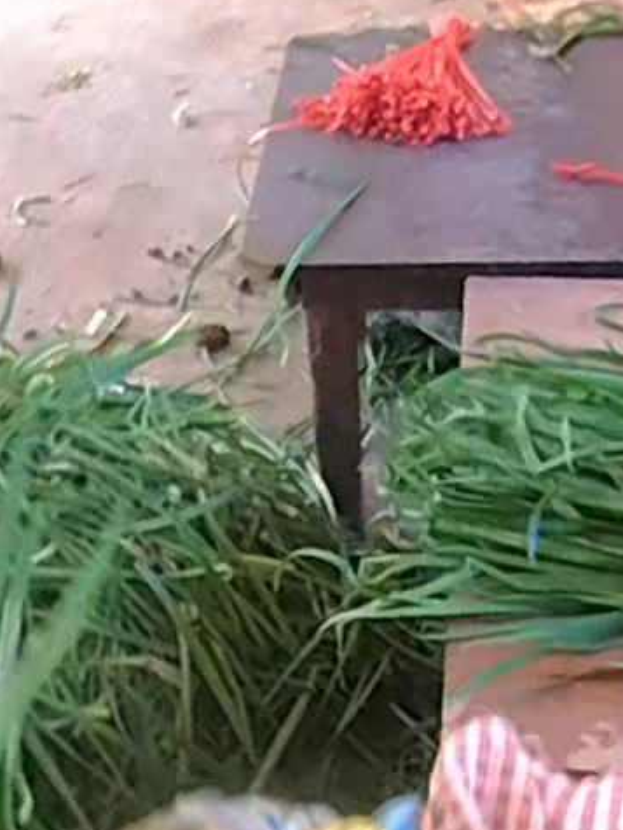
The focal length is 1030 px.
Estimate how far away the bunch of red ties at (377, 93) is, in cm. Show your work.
Opposite edges: (268, 134), (468, 61)
Actual size ≈ 23.5 cm
Size in the image = √((468 - 268)² + (134 - 61)²) = 213 px
Depth = focal length × actual size / size in the image = 1030 × 23.5 / 213 = 113.6 cm
